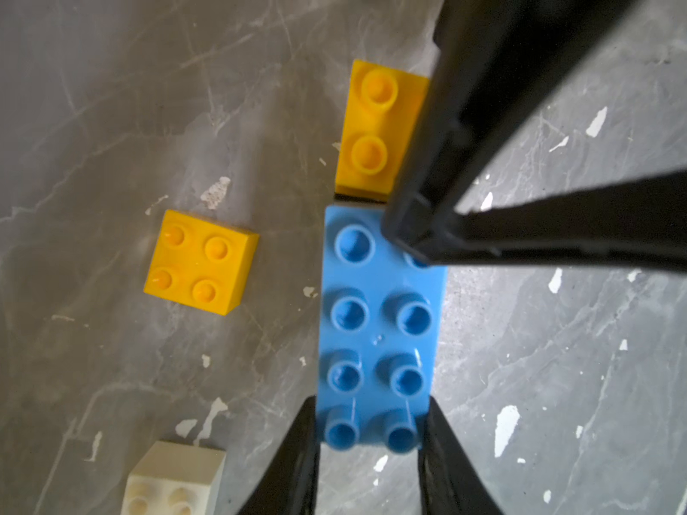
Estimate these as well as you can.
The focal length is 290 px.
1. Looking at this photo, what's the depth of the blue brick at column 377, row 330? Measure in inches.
3.0 in
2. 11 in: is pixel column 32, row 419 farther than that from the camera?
no
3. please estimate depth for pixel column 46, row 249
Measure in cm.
13.1 cm
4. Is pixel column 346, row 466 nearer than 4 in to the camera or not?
no
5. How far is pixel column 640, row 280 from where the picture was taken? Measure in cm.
14.5 cm
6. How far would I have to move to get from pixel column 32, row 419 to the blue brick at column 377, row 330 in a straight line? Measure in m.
0.163 m
